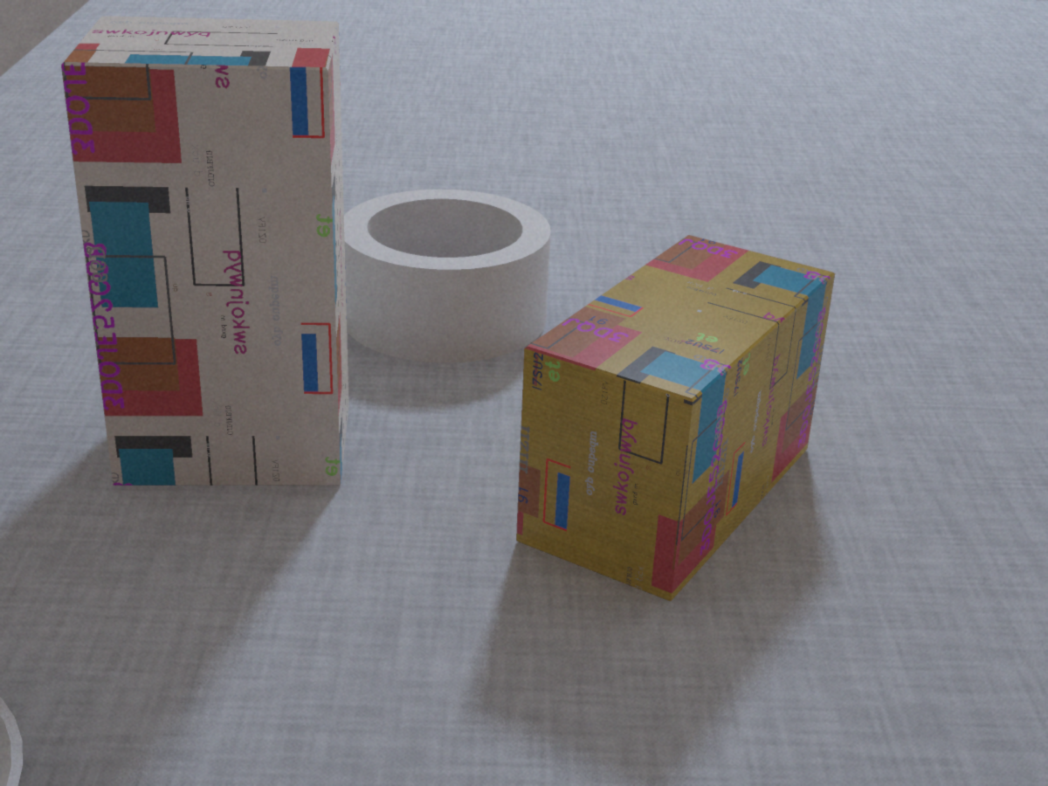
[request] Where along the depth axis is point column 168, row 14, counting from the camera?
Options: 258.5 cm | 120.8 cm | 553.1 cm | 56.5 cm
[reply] 120.8 cm
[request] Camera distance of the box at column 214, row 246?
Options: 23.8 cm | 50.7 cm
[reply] 50.7 cm
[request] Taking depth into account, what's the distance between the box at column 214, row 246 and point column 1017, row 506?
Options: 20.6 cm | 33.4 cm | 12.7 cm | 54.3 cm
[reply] 33.4 cm
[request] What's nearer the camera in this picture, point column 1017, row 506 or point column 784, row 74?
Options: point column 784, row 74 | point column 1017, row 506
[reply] point column 1017, row 506
